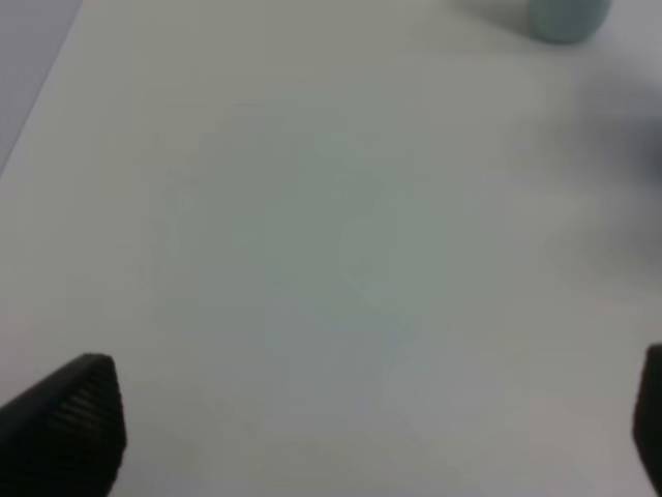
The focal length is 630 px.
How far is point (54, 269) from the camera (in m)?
0.400
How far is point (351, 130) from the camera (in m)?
0.467
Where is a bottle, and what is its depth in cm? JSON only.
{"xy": [557, 21], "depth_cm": 48.8}
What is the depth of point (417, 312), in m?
0.365
